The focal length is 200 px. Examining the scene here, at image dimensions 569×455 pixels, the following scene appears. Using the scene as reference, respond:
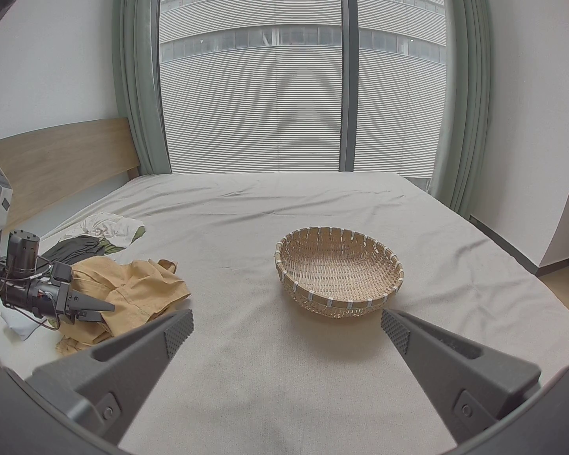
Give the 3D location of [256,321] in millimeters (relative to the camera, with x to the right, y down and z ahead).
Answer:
(-53, 183, 377)

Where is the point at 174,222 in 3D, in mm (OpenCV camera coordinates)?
(-425, -14, 733)

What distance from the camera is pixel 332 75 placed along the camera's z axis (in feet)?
3.838

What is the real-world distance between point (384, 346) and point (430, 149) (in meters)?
1.530

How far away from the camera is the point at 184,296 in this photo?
0.399m

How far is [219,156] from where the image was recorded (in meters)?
1.446

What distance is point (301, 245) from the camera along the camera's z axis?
53.1 centimetres

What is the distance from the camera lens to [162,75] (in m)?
1.159

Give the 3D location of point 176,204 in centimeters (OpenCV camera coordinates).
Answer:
(-50.2, -10.3, 88.2)

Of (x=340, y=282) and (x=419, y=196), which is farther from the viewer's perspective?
(x=419, y=196)

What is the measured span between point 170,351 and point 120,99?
72.53 inches

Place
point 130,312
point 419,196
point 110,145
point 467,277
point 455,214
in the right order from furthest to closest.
point 110,145, point 419,196, point 455,214, point 467,277, point 130,312

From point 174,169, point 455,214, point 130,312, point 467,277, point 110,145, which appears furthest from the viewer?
point 174,169

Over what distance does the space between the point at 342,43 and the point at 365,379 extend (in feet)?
5.516

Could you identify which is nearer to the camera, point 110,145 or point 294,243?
point 294,243

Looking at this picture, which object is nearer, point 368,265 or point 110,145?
point 368,265

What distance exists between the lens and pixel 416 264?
0.487 m

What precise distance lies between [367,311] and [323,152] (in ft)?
4.339

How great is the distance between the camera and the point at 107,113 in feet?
3.442

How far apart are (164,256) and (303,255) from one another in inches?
16.17

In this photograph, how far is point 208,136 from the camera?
137.7cm

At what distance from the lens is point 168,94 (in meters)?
1.228

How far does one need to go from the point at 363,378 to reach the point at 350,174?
1.215m
